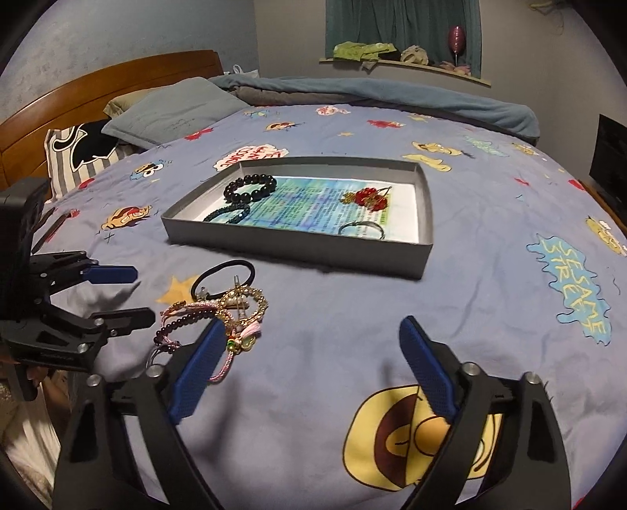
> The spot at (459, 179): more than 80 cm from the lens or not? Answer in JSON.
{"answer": false}
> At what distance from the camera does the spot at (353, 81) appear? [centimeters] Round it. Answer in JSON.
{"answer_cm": 96}
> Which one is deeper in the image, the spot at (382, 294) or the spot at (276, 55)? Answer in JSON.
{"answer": "spot at (276, 55)"}
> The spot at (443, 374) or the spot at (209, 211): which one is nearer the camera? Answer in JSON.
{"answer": "spot at (443, 374)"}
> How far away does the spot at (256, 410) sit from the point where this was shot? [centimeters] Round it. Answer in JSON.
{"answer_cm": 12}
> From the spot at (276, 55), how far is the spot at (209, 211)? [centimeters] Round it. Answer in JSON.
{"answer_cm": 247}
